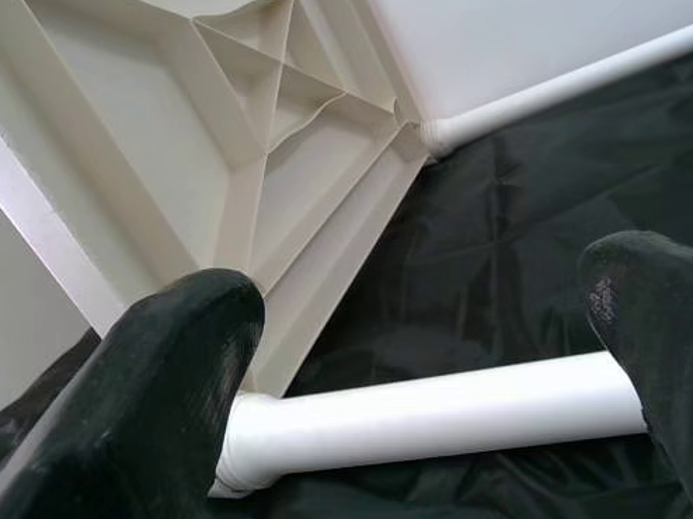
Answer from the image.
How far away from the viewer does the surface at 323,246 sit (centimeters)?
Approx. 44.6 cm.
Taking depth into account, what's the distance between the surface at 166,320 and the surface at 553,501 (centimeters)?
Approx. 18.5 cm.
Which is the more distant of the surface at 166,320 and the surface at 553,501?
The surface at 553,501.
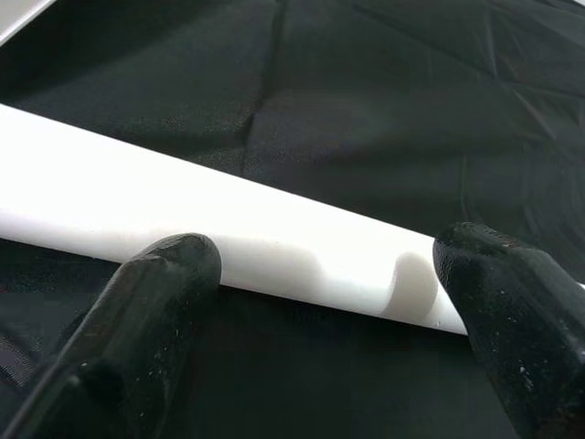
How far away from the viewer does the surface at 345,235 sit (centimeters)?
Approx. 11.8 cm.
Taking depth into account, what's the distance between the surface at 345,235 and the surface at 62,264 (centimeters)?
Approx. 8.8 cm.
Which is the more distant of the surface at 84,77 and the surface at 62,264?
The surface at 84,77.
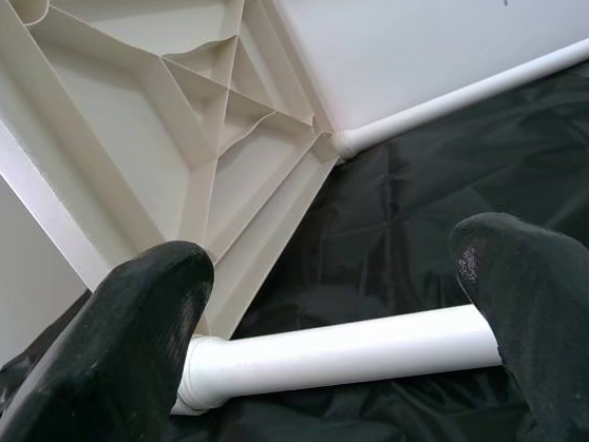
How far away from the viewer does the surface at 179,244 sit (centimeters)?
Approx. 9.4 cm.
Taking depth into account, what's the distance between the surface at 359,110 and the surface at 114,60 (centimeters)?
Approx. 43.9 cm.
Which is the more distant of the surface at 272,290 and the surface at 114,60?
The surface at 272,290.
